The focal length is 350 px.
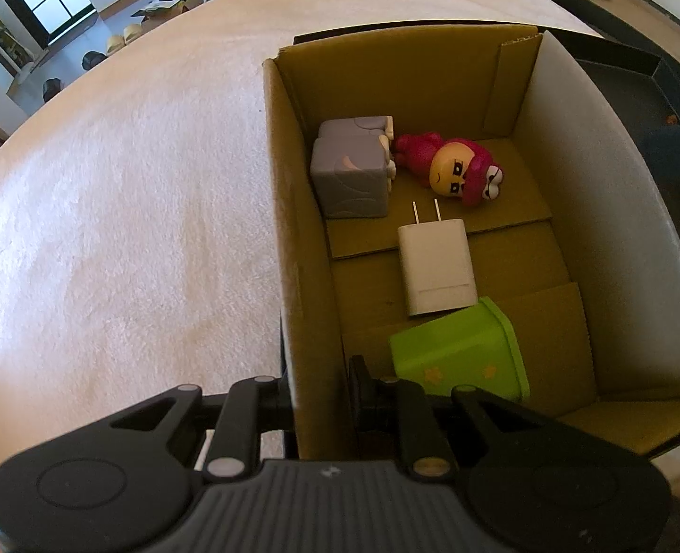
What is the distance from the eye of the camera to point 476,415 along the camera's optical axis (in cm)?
7.6

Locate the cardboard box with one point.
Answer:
(308, 267)

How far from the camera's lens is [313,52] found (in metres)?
0.14

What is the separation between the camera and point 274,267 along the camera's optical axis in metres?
0.21

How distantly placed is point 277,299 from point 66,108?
0.46m

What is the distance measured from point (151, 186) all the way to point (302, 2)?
29.2cm

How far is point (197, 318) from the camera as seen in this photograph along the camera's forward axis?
20.1 cm

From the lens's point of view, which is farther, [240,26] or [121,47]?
[121,47]

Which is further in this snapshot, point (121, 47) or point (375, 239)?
point (121, 47)

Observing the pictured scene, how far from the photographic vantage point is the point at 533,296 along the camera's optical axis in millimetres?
169

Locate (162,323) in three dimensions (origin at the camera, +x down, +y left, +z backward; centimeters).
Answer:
(3.0, 11.3, -20.3)

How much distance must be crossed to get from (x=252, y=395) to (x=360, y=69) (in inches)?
6.15

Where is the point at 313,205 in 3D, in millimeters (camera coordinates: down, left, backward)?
(-35, 13, -172)

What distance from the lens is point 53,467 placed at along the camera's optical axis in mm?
45

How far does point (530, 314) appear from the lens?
16.7cm

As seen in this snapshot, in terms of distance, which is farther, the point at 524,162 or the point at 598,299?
the point at 524,162

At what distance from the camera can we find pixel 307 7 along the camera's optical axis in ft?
1.06

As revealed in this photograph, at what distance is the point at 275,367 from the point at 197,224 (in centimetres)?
11.6
